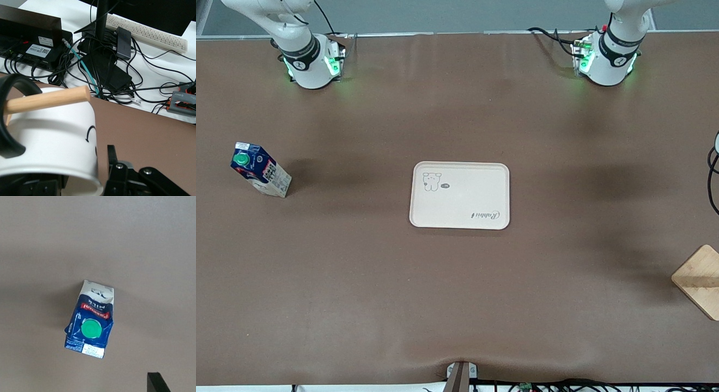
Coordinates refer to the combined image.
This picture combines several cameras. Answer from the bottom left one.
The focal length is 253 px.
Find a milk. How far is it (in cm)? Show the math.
Pixel: (91, 321)
Edges: (73, 312), (112, 325)
Size in the image = √((112 − 73)² + (325 − 312)²) = 41 px
Actual size ≈ 7.2 cm
Depth = focal length × actual size / size in the image = 253 × 7.2 / 41 = 44.4 cm
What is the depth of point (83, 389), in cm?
69.0
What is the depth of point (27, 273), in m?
0.616
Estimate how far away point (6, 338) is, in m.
0.661
